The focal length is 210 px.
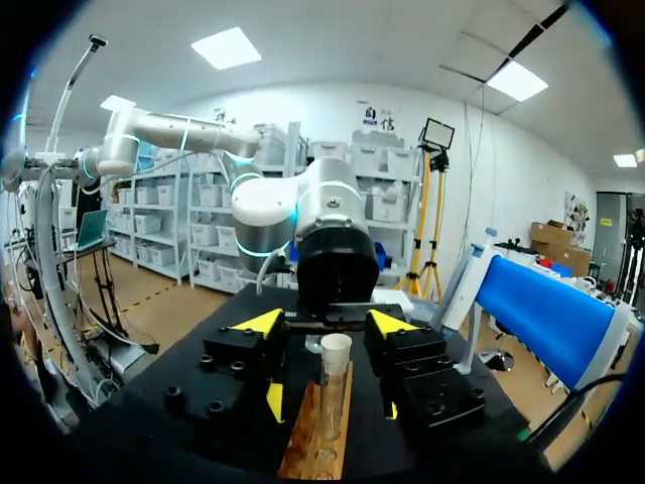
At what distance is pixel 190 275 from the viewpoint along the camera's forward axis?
7.034 feet

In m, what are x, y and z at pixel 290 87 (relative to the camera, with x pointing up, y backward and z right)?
(1.881, -2.201, -0.459)

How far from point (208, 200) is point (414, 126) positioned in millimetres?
2481

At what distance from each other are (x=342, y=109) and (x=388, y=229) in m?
1.501

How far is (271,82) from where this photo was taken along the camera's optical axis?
7.129 ft

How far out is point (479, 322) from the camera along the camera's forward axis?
29.1 centimetres

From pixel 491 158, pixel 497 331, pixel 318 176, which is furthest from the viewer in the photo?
pixel 491 158

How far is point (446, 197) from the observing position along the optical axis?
7.110 ft

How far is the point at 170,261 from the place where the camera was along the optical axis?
2423mm

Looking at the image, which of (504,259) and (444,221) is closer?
(504,259)

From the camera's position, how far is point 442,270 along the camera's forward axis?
2280mm

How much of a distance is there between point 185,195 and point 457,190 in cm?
335.0

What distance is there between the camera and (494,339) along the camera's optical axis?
140.0 cm

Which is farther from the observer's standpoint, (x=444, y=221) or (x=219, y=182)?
(x=219, y=182)

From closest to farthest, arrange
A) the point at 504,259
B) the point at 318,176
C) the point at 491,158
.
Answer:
the point at 504,259
the point at 318,176
the point at 491,158

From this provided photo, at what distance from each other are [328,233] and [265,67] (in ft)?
8.676

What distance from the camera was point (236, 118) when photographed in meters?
2.326

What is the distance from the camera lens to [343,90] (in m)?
2.142

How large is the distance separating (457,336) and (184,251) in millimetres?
2897

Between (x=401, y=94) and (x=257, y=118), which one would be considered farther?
(x=257, y=118)

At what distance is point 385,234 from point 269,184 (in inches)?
84.09

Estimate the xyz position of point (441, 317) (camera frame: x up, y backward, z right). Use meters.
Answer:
(-0.135, -0.297, 0.190)

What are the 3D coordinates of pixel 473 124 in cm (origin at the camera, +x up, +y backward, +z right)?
(143.8, -199.5, 189.5)
